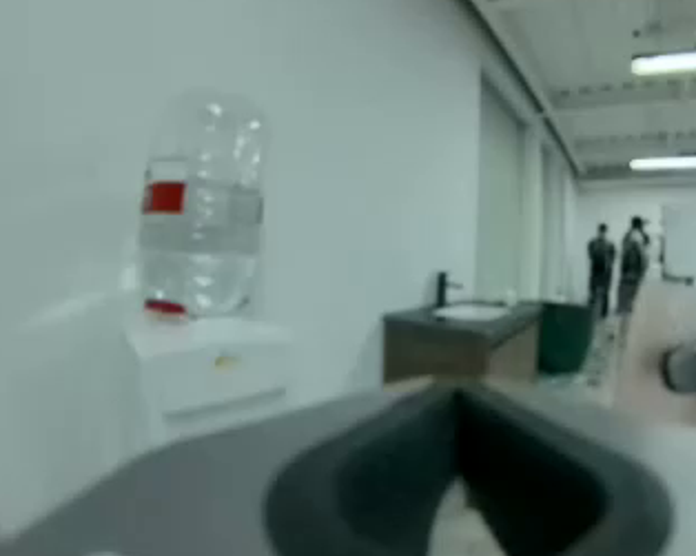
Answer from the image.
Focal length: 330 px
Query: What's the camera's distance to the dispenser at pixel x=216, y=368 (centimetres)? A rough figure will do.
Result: It's about 61 centimetres away.
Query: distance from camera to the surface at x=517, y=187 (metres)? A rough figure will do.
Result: Roughly 3.06 metres.
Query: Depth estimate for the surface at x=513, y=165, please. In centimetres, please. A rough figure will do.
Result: I'd estimate 294 centimetres.
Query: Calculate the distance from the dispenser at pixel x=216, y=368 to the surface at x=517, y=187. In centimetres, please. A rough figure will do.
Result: Estimated: 333 centimetres.
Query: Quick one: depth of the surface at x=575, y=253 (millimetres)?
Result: The camera is 4378 millimetres from the surface at x=575, y=253.
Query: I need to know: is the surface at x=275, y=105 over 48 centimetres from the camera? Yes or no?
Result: Yes
